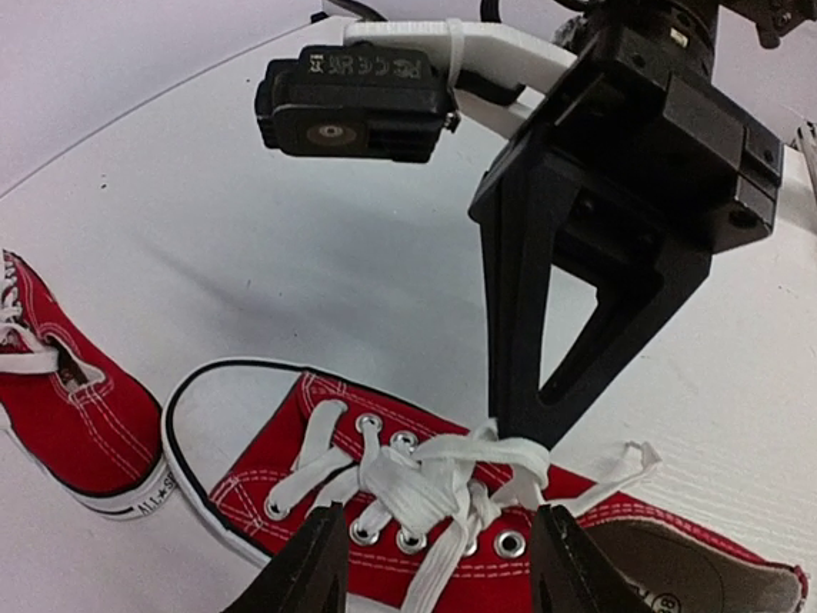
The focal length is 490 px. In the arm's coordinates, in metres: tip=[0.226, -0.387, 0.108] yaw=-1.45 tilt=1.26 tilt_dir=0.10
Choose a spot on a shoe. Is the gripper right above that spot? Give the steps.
Shoe: at (272, 440)
Where the gripper would land: (435, 573)
Error right in the image ≈ -0.062 m
Error up in the image ≈ 0.048 m
Image right, in the arm's axes = (cos(yaw), sin(yaw)) = (cos(-1.45), sin(-1.45)) = (0.121, -0.993)
Image up, in the arm's axes = (-sin(yaw), cos(yaw)) = (0.993, 0.121)
Move = error right · image right + error up · image up = -0.062 · (0.121, -0.993) + 0.048 · (0.993, 0.121) = (0.040, 0.067) m
Goal = tip + move = (0.226, -0.387) + (0.040, 0.067) = (0.266, -0.320) m
Length of the move = √(0.040² + 0.067²) = 0.078 m
Lined up (within 0.02 m)? 0.078 ≥ 0.02, so no
